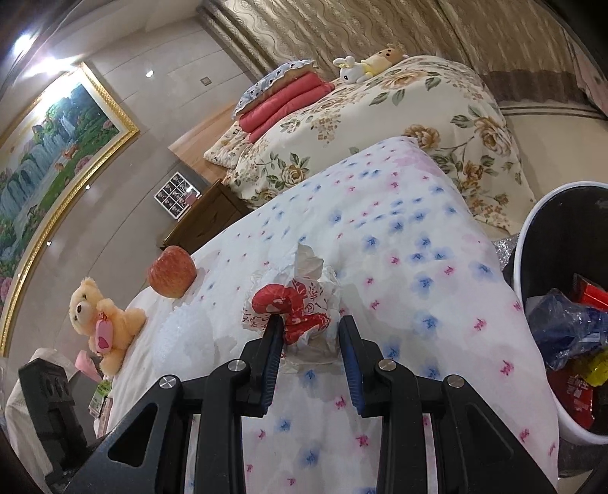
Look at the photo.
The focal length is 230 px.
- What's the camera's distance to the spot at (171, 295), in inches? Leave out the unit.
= 14
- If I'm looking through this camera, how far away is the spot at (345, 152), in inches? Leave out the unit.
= 32
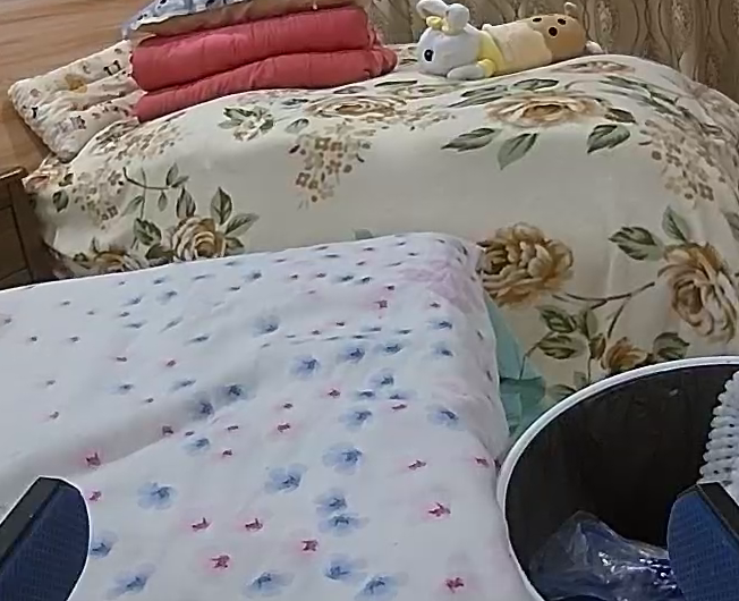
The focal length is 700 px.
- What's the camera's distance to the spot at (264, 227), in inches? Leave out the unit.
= 46
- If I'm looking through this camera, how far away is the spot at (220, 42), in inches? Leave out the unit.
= 57
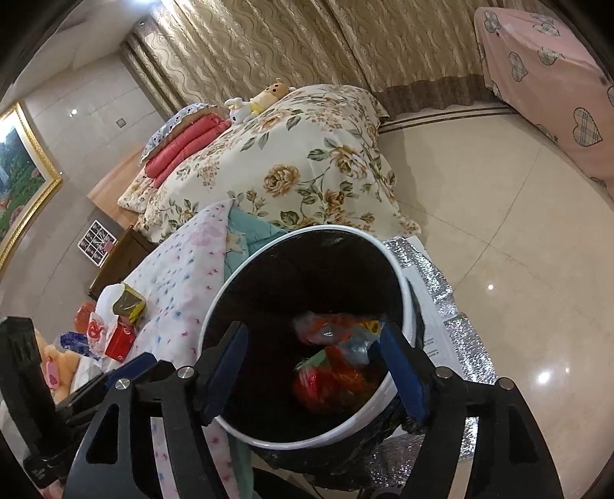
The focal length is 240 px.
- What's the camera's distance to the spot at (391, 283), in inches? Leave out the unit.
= 7
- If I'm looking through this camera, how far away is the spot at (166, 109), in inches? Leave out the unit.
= 64
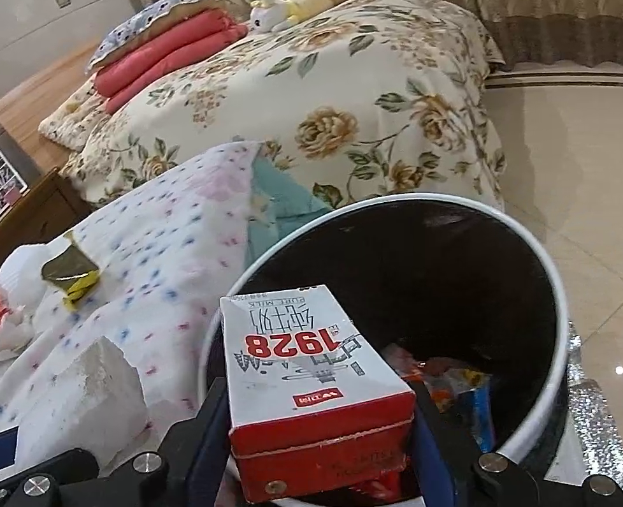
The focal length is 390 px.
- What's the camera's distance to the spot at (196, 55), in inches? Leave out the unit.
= 48
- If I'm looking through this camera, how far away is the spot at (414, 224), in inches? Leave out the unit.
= 10
